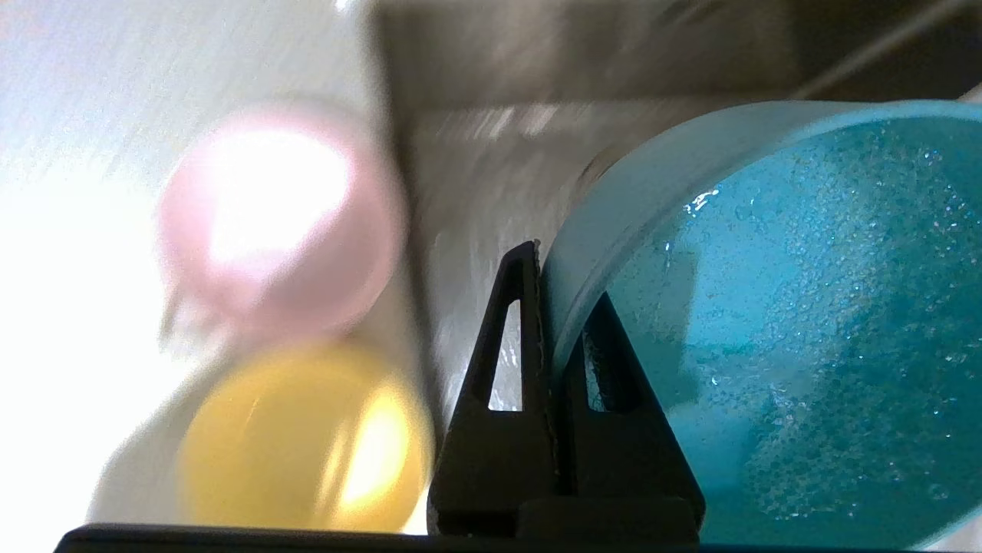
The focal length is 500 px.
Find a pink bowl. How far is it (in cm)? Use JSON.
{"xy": [285, 213], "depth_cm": 32.7}
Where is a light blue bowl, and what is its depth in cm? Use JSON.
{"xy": [772, 236], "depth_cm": 14.8}
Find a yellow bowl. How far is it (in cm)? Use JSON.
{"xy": [308, 446], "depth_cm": 30.5}
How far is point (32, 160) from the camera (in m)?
0.306
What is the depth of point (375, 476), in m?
0.304
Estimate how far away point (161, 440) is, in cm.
29.2
